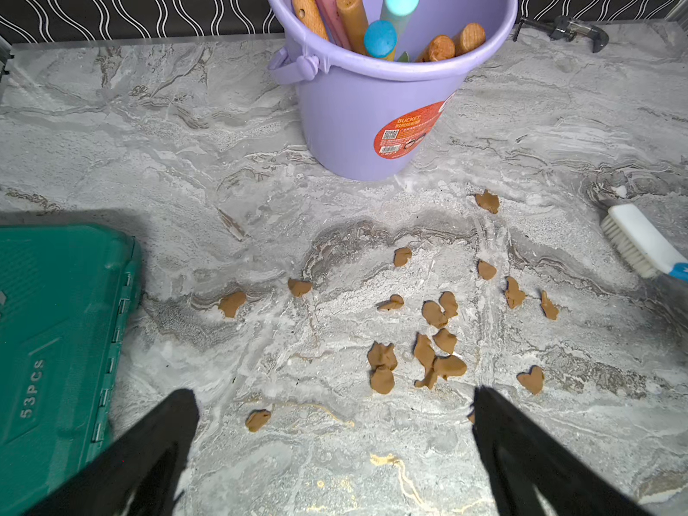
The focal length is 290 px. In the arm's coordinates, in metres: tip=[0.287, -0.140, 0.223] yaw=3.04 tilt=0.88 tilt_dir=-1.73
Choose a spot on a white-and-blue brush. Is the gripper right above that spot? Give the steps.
White-and-blue brush: pixel (652, 256)
Where the gripper would land: (324, 387)
Offset right in the image ≈ 0.366 m
Offset up in the image ≈ 0.121 m
Image right, in the arm's axes = (cos(yaw), sin(yaw)) = (cos(3.04), sin(3.04)) = (-0.995, 0.101)
Image up, in the arm's axes = (-sin(yaw), cos(yaw)) = (-0.101, -0.995)
Move = offset right × image right + offset up × image up = 0.366 × (-0.995, 0.101) + 0.121 × (-0.101, -0.995) = (-0.376, -0.083) m
New position = tip + move = (0.287, -0.140) + (-0.376, -0.083) = (-0.089, -0.223) m
Distance to move = √((-0.376)² + (-0.083)²) = 0.385 m
Lined up (within 0.02 m)? 0.385 ≥ 0.02, so no
